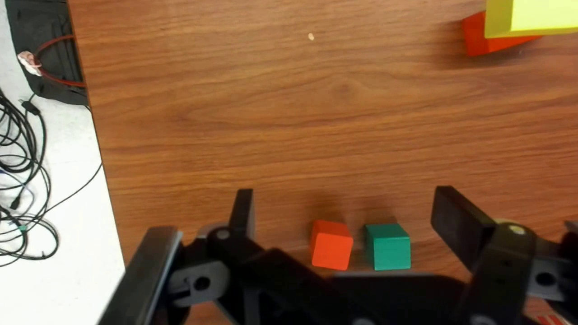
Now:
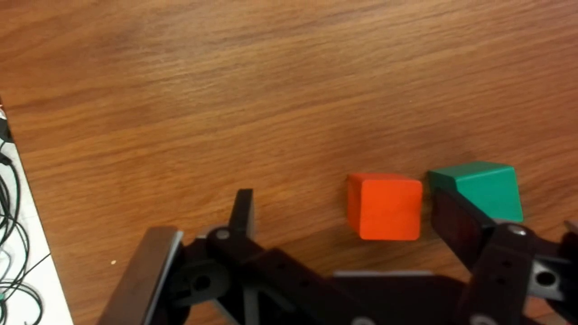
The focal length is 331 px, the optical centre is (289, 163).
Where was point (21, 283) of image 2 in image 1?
[41, 219]
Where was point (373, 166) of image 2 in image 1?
[330, 216]
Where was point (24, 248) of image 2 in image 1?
[46, 189]
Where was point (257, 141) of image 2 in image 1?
[259, 191]
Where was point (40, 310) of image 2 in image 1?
[56, 243]
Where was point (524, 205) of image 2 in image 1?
[422, 254]
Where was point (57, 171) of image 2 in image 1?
[129, 191]
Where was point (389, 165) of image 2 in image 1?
[341, 217]
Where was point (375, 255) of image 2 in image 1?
[323, 270]
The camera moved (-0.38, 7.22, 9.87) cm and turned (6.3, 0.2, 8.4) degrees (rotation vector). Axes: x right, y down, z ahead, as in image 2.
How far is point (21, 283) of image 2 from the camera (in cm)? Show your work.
In image 1: (41, 219)
Lens distortion: small
Corrected for the turn = (41, 219) rotated by (-6.3, -0.2, -8.4) degrees = (45, 295)
Disparity in x = 45 − 21 = 24 px
Pixels from centre = 45 − 289 = -244 px
Depth = (focal length × move right − pixels from centre × move ahead) ÷ disparity = (331 × (-0.38) − (-244) × 9.87) ÷ 24 = (-125.78 − (-2408.28)) ÷ 24 = 2282.5 ÷ 24 = 95.1 cm
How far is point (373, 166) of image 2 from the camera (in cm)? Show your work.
In image 1: (330, 216)
Lens distortion: small
Corrected for the turn = (330, 216) rotated by (-6.3, -0.2, -8.4) degrees = (340, 247)
Disparity in y = 247 − 166 = 81 px
Pixels from centre = 247 − 163 = 84 px
Depth = (focal length × move down − pixels from centre × move ahead) ÷ disparity = (331 × 7.22 − 84 × 9.87) ÷ 81 = (2389.82 − 829.08) ÷ 81 = 1560.74 ÷ 81 = 19.3 cm
